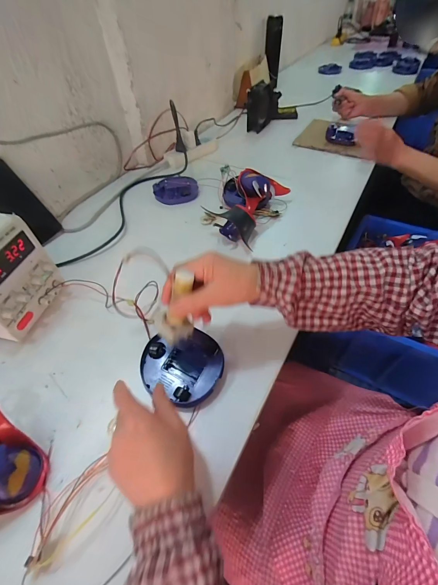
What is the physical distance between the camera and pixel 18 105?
50.2cm

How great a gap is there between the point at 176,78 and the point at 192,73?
53mm

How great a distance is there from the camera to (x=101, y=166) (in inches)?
27.12

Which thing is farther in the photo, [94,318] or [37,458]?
[94,318]

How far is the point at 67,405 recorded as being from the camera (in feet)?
1.22

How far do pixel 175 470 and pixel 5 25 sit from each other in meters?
0.69

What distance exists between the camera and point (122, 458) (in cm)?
24.1

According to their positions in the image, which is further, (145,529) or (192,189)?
(192,189)

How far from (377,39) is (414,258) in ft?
8.28

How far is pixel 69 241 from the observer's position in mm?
588

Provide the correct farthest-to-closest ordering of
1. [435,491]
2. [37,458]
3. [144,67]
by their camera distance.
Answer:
1. [144,67]
2. [37,458]
3. [435,491]

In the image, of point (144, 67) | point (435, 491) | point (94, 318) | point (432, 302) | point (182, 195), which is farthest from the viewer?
point (144, 67)

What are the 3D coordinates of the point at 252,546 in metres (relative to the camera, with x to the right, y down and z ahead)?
(0.049, 0.374, 0.407)

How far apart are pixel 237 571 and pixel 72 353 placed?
1.311 ft

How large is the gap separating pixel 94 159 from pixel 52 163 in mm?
107

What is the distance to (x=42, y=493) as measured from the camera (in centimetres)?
30.4

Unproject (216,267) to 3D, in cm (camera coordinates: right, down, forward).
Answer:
(-0.3, -2.8, 31.4)

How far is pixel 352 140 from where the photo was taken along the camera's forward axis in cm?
79.5

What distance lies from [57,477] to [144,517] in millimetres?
162

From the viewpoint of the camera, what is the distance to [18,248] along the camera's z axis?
0.40 m

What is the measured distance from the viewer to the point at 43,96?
1.742 feet

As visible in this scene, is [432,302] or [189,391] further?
[189,391]

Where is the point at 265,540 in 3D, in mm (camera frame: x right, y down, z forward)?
(67, 358, 398)
